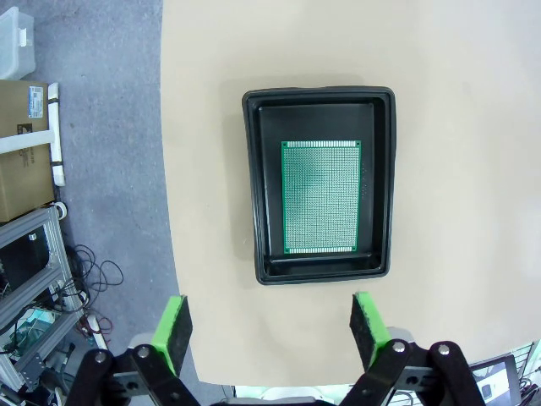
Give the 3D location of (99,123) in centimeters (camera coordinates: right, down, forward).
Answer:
(-72.9, -35.8, 112.6)

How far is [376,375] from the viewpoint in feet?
0.25

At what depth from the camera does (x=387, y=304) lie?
1.145 ft

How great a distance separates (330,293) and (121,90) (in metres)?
1.16

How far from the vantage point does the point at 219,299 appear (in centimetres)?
35.2

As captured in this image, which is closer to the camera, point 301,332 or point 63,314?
point 301,332

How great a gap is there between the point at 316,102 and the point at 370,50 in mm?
81

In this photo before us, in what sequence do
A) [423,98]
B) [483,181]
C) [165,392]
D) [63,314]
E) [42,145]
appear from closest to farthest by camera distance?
[165,392], [423,98], [483,181], [42,145], [63,314]

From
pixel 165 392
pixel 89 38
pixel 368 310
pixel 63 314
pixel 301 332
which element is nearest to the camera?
pixel 165 392

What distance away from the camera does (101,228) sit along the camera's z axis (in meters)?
1.28

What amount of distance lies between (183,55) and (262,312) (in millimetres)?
302

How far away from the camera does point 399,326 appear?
0.36 meters

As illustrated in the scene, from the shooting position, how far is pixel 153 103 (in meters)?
1.10

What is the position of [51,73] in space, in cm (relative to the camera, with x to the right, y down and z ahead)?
(-101.2, -61.7, 104.9)

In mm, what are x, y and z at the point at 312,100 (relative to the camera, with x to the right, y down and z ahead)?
(38, -98, 266)

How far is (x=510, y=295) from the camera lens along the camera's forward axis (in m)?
0.35

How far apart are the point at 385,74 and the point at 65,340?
213.0 centimetres

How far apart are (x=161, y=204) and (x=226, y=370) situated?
0.96 m

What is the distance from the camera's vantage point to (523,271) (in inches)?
13.13

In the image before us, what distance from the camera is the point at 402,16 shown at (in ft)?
0.83

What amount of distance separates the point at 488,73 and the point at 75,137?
1.44 meters

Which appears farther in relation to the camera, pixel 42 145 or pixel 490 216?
pixel 42 145

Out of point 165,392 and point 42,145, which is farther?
point 42,145
